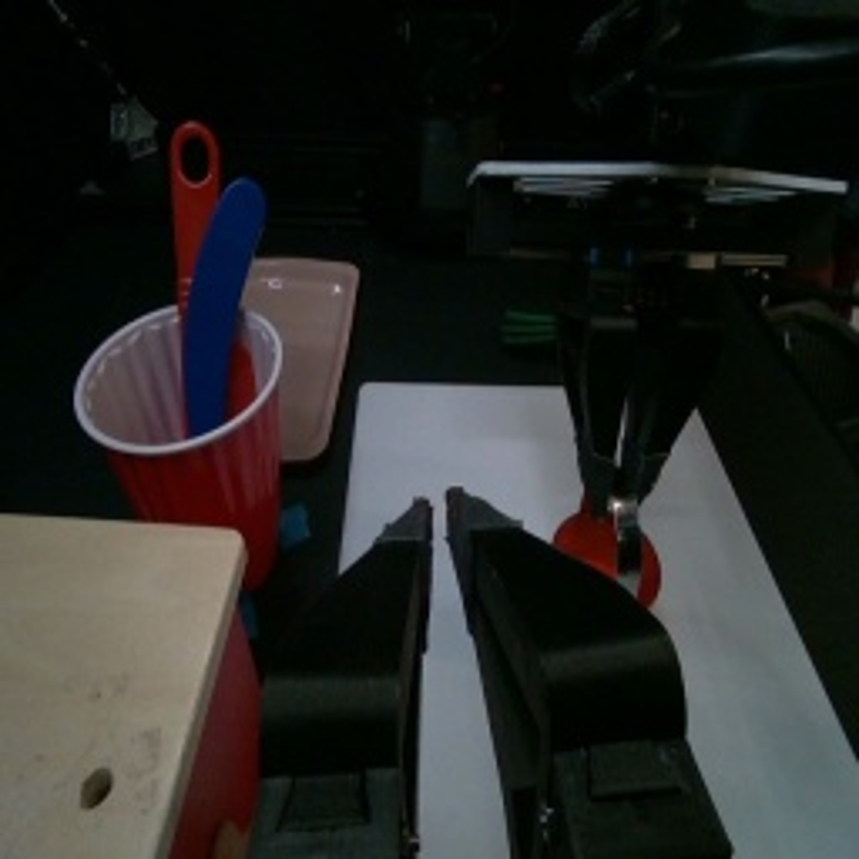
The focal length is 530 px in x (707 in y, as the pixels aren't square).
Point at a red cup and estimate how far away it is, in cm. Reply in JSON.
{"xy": [129, 397], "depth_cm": 27.3}
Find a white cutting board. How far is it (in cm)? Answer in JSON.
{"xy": [770, 749], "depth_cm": 26.2}
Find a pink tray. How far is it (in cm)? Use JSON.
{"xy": [310, 303], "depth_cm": 48.2}
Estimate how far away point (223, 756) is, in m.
0.200
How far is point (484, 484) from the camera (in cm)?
36.0
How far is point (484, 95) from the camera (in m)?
0.542
